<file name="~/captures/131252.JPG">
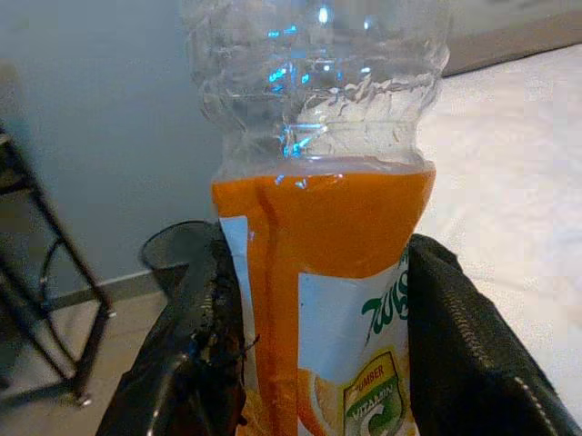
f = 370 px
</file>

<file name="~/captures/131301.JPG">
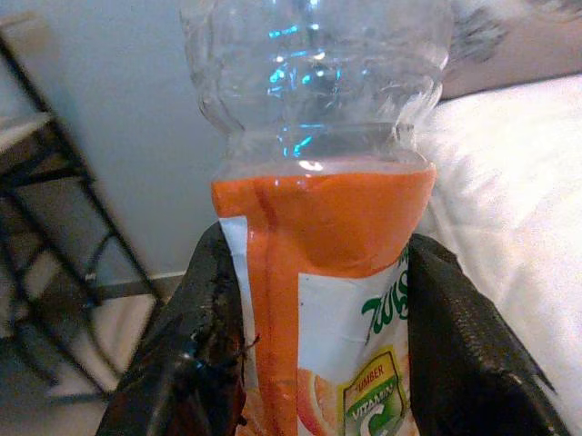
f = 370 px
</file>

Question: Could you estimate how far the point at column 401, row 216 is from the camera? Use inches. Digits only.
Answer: 2.5

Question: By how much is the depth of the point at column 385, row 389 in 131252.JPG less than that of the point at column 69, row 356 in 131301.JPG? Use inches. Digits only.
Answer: 31.0

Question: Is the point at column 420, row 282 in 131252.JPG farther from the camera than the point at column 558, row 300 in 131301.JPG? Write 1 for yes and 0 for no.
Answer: 0

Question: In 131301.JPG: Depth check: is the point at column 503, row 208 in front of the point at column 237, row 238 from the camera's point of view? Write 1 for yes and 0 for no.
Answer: 0

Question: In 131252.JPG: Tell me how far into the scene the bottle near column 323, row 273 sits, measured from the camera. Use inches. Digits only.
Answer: 2.4

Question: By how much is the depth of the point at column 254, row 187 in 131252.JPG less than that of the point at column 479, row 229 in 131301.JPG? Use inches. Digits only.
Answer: 13.6

